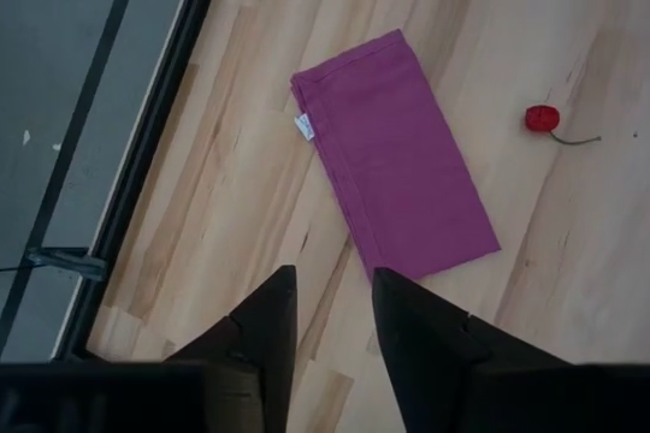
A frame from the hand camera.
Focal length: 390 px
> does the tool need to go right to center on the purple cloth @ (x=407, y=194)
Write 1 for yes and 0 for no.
1
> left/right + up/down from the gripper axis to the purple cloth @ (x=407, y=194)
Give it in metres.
right by 0.089 m / down by 0.045 m
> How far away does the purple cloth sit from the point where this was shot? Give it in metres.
0.360 m
